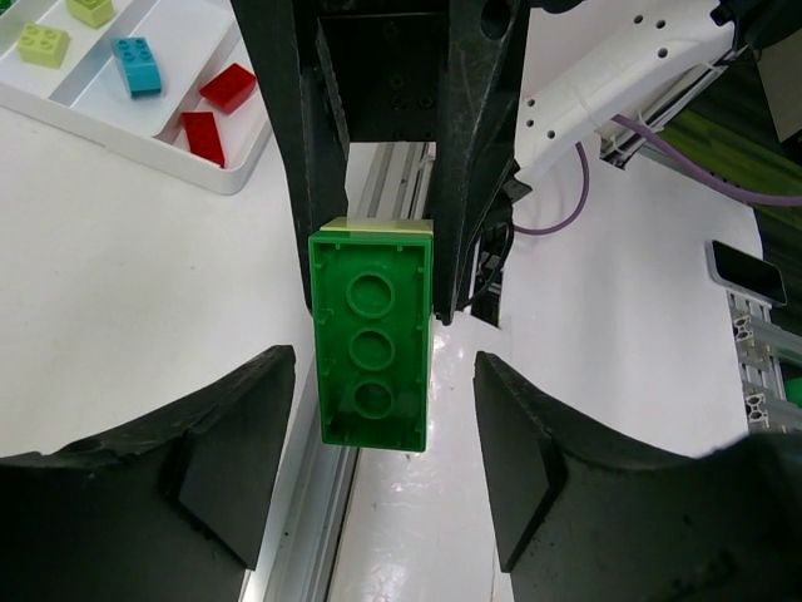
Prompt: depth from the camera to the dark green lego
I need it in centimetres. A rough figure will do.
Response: about 14 cm

